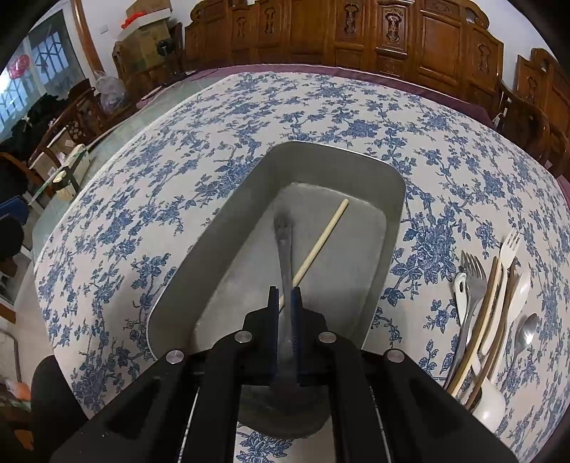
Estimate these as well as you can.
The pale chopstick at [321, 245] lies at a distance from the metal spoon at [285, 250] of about 3.1 centimetres.
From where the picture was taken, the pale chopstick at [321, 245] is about 19.0 centimetres away.
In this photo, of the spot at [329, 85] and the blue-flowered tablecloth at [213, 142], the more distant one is the spot at [329, 85].
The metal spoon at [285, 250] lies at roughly 19.2 centimetres from the camera.
